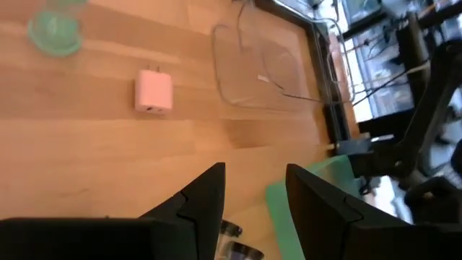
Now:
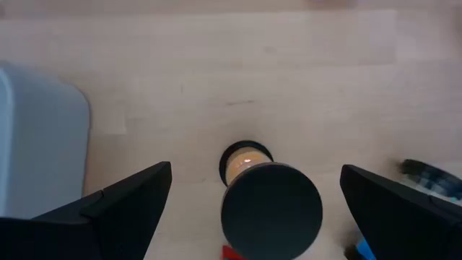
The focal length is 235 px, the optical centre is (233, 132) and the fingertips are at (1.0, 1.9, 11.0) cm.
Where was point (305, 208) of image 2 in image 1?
out of view
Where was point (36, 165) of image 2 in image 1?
out of view
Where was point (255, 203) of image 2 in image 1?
out of view
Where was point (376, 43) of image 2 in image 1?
[182, 142]
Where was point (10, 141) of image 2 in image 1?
out of view
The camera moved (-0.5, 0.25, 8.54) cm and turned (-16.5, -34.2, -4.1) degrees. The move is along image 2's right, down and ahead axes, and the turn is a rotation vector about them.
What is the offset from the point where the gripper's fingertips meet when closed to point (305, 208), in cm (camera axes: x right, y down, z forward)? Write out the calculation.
Same point in image 1: out of view, so can't triangulate
Depth by eye ≈ 10.8 cm
Right of the camera = (x − centre x) × depth / focal length = (305 − 233) × 10.8 / 235 = 3.3 cm
Down from the camera = (y − centre y) × depth / focal length = (208 − 132) × 10.8 / 235 = 3.5 cm
Offset = (right, down, depth) − fingertips = (3.3, 3.5, 10.8) − (1.0, 1.9, 11.0) = (2.3, 1.6, -0.2) cm
Between the fingers? maybe
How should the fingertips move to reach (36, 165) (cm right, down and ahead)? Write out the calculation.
Same point in image 1: out of view, so can't triangulate
Depth by eye ≈ 12.8 cm
Right of the camera ≈ -10.9 cm
Down from the camera ≈ 1.8 cm
Offset = (right, down, depth) − fingertips = (-10.9, 1.8, 12.8) − (1.0, 1.9, 11.0) = (-11.9, -0.1, 1.8) cm
Between the fingers? no
